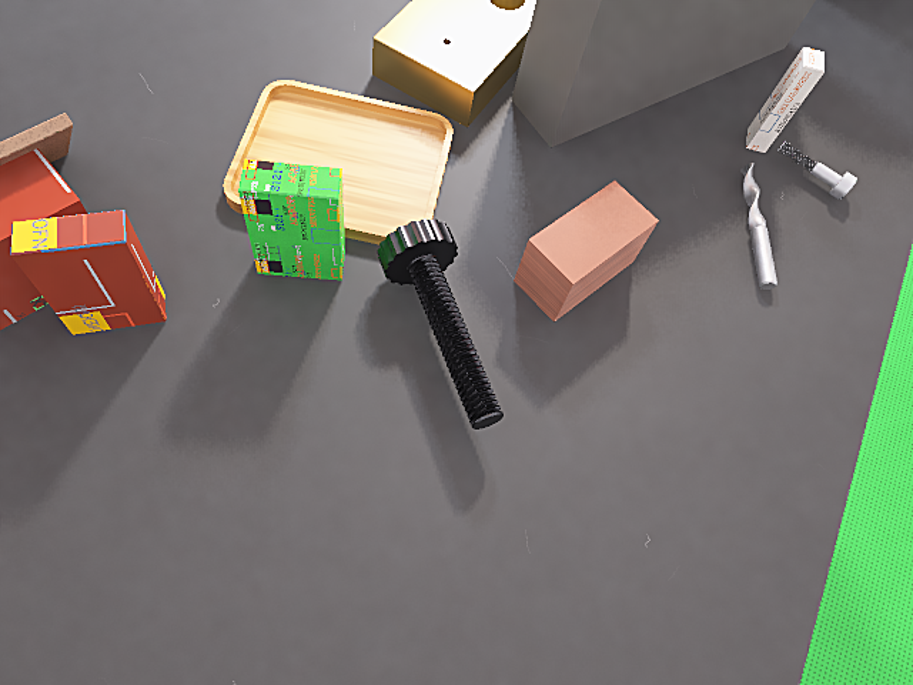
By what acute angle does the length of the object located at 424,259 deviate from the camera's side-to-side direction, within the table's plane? 69°.
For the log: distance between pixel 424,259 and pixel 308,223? 7 cm.
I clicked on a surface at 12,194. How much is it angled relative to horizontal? 0°.
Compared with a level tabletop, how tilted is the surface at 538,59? 90°.
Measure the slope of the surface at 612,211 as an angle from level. 0°.
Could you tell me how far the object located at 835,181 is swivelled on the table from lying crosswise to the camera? 40°.
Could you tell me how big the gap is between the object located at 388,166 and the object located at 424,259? 1 cm.
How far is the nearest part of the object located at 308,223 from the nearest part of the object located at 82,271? 6 cm.
